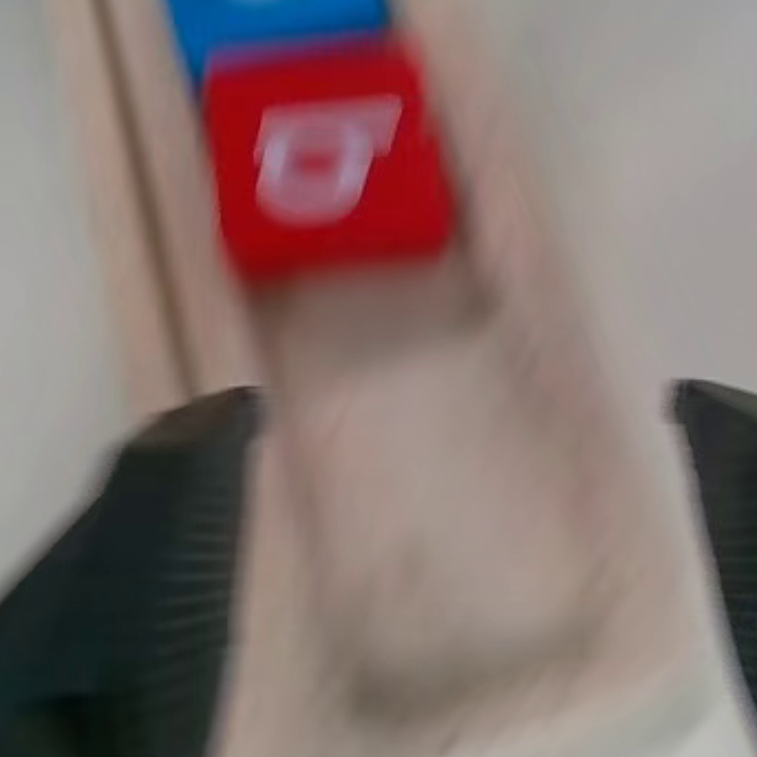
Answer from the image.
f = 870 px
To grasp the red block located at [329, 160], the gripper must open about 0.031 m.
